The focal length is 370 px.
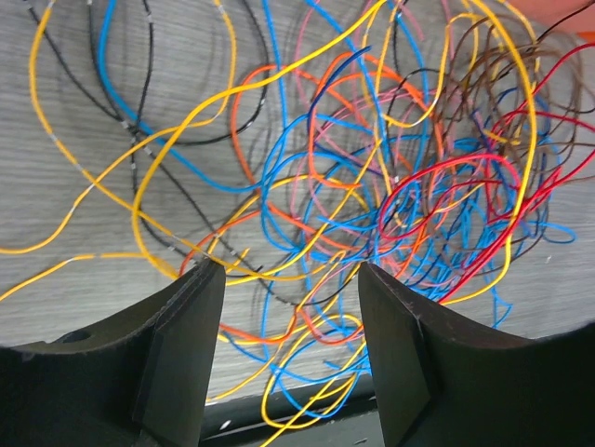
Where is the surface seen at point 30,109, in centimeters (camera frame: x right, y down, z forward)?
(-10.6, -4.6, 14.2)

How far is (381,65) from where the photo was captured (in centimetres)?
17.5

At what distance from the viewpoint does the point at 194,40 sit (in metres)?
0.159

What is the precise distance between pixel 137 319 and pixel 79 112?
0.355ft

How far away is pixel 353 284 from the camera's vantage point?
0.248 m

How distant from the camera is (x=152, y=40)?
0.140 m

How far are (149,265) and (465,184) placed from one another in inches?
7.83

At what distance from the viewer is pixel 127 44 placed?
5.86 inches

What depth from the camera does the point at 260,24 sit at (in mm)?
169

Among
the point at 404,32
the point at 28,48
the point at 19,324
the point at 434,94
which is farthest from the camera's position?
the point at 434,94

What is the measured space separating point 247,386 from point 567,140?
32.0 cm

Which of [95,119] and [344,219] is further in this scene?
[344,219]

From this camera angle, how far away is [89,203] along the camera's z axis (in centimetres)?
16.2

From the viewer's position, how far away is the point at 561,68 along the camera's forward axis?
268 mm

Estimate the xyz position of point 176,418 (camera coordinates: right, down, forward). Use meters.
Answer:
(-0.031, 0.048, 0.091)

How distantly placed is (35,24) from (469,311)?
1.136 ft

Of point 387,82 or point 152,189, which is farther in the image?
point 387,82

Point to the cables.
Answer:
[400,186]
